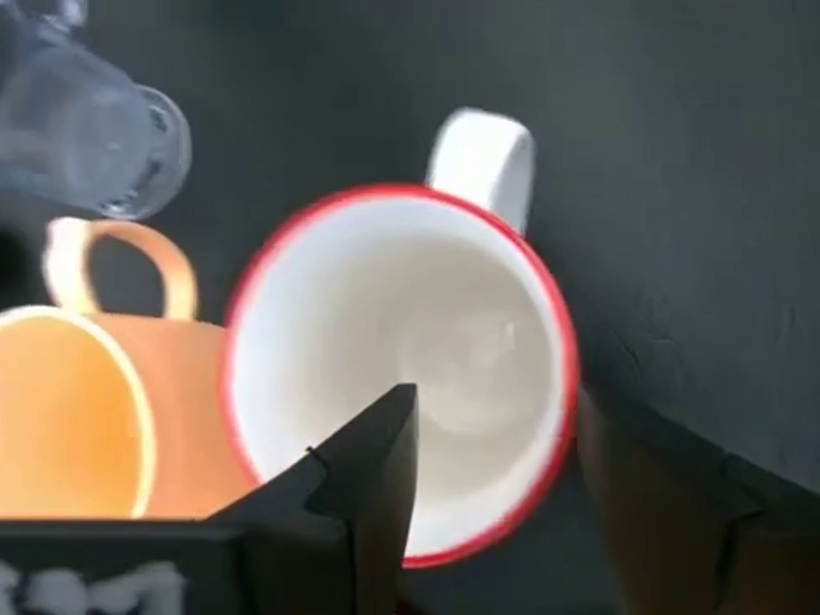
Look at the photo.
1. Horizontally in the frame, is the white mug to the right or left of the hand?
Left.
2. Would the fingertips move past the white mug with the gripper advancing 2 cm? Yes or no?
No.
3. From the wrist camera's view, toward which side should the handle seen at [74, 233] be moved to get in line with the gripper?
Right.
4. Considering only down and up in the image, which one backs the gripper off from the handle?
Down.
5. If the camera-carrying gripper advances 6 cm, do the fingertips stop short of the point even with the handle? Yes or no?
Yes.
